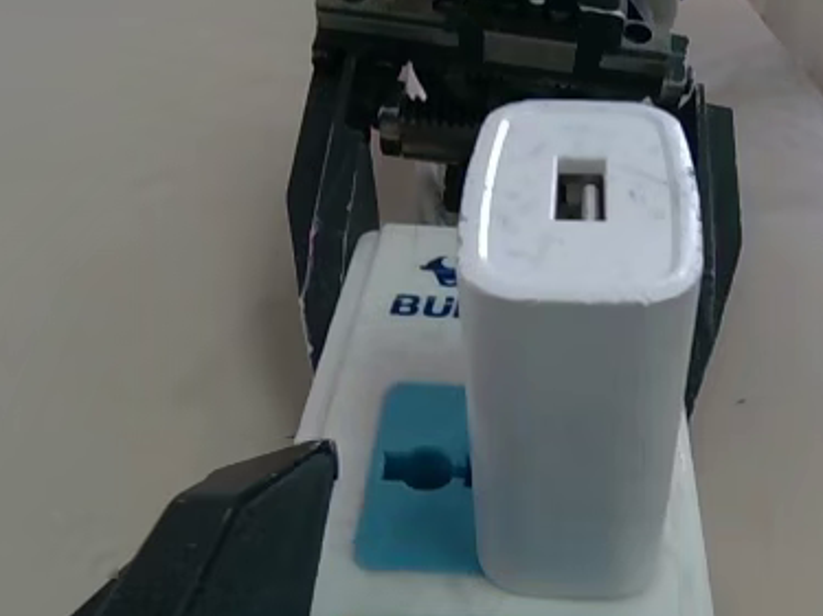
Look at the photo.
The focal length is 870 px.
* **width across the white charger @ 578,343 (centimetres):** 2.4
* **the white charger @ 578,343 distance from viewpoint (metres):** 0.087
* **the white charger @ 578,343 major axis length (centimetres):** 6.3
